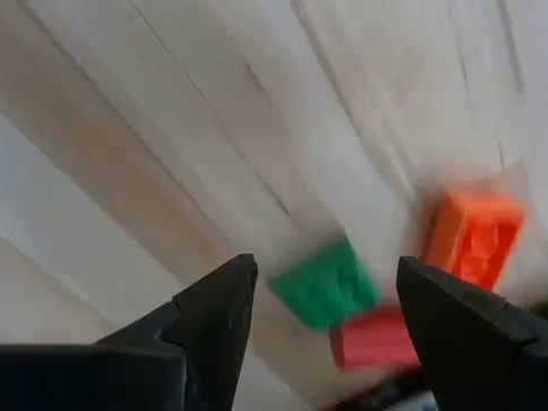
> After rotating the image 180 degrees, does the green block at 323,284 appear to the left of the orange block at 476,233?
no
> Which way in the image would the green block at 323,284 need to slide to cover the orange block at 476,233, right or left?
right
